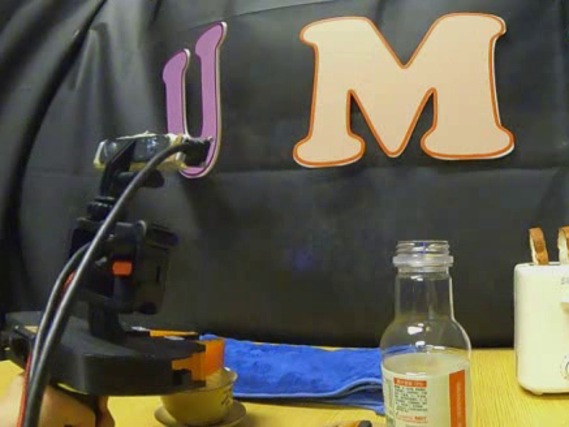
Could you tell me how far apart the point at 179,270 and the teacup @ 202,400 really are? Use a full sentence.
The 3D distance between the point at 179,270 and the teacup @ 202,400 comes to 20.6 inches.
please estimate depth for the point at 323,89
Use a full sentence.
The point at 323,89 appears at a camera distance of 28.9 inches.
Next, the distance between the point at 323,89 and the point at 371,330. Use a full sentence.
In the real scene, the point at 323,89 and the point at 371,330 are separated by 19.5 inches, point to point.
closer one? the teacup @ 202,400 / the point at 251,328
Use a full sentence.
Between the teacup @ 202,400 and the point at 251,328, the lens is nearest to the teacup @ 202,400.
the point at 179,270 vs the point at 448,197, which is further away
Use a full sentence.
Between the point at 179,270 and the point at 448,197, the greater distance from the camera belongs to the point at 179,270.
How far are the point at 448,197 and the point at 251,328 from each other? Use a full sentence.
The Euclidean distance from the point at 448,197 to the point at 251,328 measures 18.6 inches.
